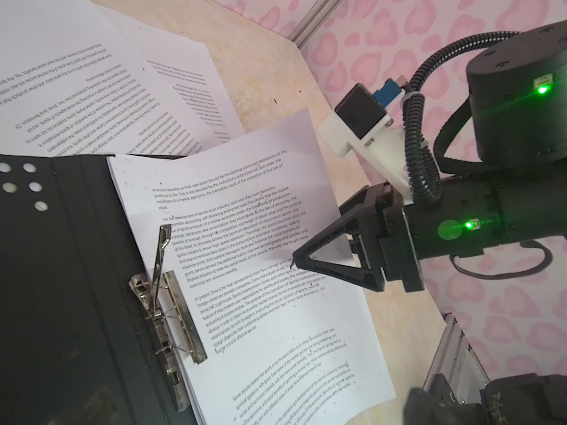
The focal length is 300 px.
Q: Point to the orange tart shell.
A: no orange tart shell in this image
Q: Is a raised clip in the frame? Write 1 for yes and 0 for no.
A: 1
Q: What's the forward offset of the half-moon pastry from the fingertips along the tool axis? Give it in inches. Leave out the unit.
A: can't see any half-moon pastry
